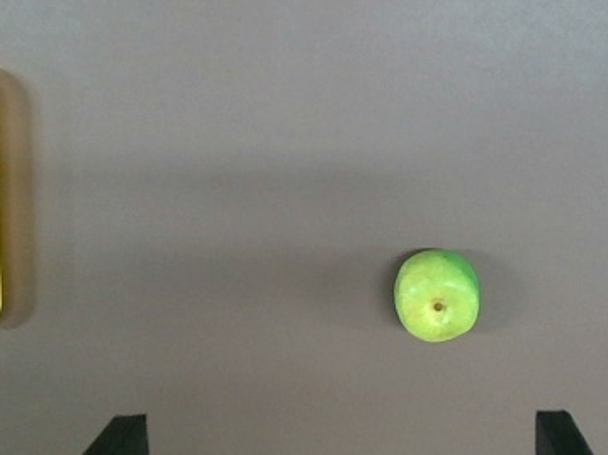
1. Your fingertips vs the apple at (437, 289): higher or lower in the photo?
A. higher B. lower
B
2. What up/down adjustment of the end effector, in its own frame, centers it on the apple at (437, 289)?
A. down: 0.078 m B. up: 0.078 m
A
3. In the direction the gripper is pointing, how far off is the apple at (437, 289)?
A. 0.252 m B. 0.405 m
B
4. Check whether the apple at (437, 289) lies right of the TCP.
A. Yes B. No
A
